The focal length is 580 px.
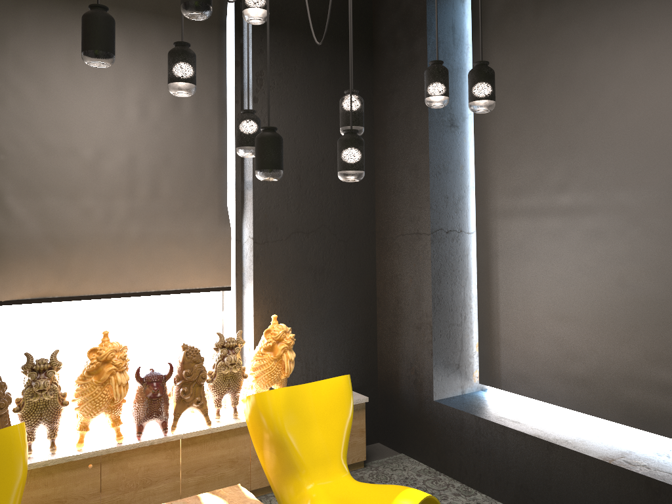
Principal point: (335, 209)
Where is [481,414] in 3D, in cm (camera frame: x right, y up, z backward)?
(97, -137, -388)

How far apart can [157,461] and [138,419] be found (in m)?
0.29

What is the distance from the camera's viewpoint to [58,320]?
13.1 feet

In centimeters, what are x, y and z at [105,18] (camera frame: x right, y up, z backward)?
(-88, 74, -223)

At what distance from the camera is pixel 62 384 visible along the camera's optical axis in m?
3.99

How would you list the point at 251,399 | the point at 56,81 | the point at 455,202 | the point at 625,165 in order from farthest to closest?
the point at 455,202, the point at 56,81, the point at 625,165, the point at 251,399

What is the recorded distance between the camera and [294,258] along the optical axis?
14.5 feet

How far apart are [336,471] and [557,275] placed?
1886mm

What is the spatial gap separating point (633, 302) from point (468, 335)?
1.33 metres

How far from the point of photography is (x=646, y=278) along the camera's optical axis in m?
3.33

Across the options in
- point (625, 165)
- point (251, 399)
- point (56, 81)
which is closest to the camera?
point (251, 399)

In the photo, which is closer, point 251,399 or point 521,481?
point 251,399

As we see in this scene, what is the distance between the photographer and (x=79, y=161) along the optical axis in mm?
3843

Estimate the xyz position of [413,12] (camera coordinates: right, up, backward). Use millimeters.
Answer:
(596, 1516, -4449)

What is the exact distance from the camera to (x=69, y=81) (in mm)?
3833

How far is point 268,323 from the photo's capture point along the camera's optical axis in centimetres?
429

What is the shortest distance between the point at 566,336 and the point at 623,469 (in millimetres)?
941

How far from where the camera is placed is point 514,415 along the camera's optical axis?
386 centimetres

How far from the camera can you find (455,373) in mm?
4331

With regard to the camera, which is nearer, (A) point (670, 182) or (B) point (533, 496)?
(A) point (670, 182)

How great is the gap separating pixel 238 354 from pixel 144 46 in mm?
2234

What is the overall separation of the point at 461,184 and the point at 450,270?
0.66 meters

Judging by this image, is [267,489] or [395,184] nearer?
[267,489]
